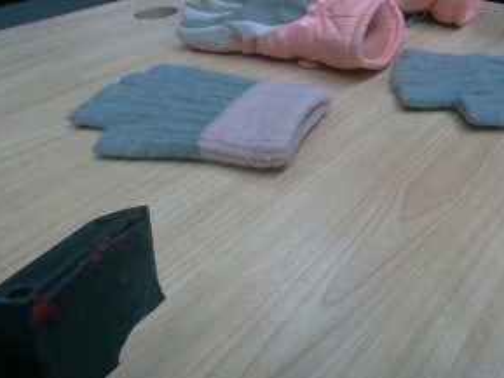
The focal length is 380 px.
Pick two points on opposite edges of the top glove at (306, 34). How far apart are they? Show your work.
True size ≈ 19.0 cm
Opposite edges: (178, 34), (401, 34)
Apparent size = 401 - 178 = 223 px
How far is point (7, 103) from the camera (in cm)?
27.4
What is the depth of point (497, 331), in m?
0.134
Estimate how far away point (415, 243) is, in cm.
16.5
